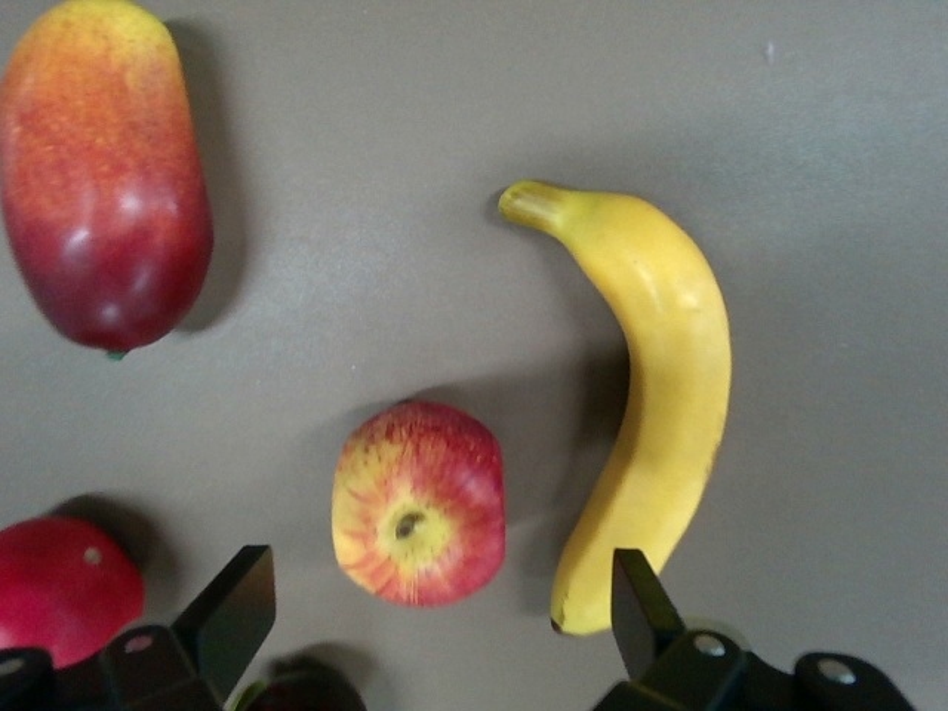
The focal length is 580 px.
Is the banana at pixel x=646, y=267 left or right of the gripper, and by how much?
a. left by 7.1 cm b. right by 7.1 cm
b. right by 7.1 cm
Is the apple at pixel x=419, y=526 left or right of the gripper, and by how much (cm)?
Left by 1.1 cm.
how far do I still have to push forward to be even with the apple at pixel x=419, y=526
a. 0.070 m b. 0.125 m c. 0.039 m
c. 0.039 m
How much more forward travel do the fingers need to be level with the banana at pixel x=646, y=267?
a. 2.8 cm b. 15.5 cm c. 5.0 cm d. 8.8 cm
c. 5.0 cm
